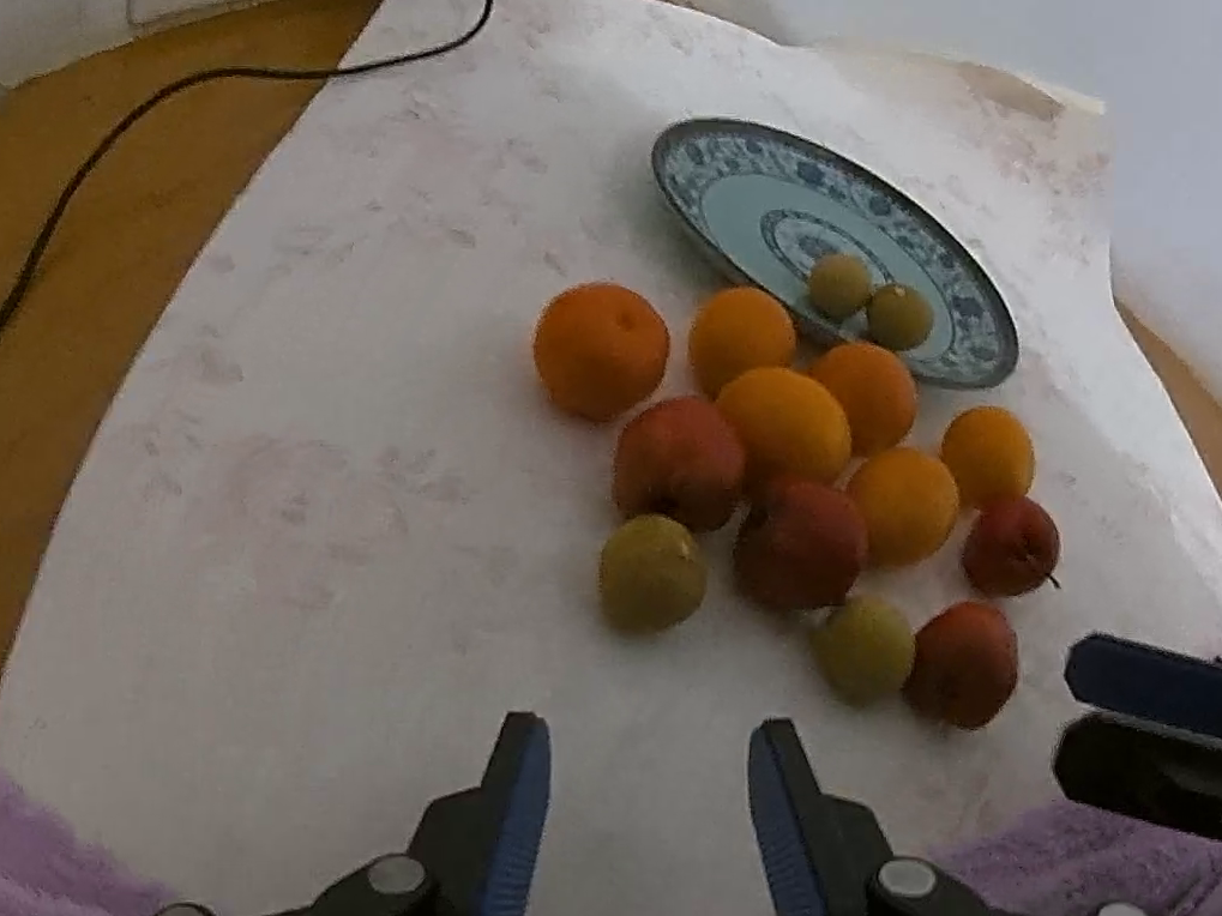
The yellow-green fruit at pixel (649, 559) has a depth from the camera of 15.3 cm.
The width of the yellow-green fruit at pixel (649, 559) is 2.3 cm.
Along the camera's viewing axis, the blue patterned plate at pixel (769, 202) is 30.0 cm out.
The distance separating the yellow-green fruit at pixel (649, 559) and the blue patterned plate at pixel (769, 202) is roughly 22.1 cm.
